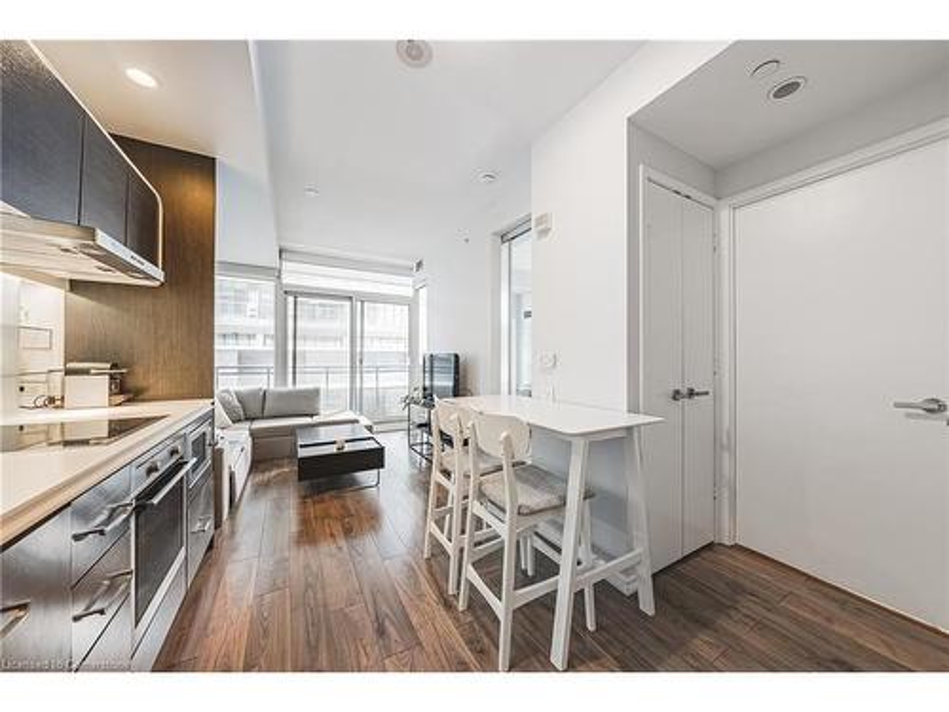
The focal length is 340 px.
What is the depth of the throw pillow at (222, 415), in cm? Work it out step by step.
Opposite edges: (215, 400), (231, 427)
Physical size ≈ 33.2 cm
Size in pixels = √((231 − 215)² + (427 − 400)²) = 31 px
Distance = focal length × physical size / size in pixels = 340 × 33.2 / 31 = 364.1 cm
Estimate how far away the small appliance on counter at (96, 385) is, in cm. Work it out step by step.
Opposite edges: (62, 396), (131, 396)
Physical size ≈ 35.4 cm
Size in pixels = 131 − 62 = 69 px
Distance = focal length × physical size / size in pixels = 340 × 35.4 / 69 = 174.4 cm
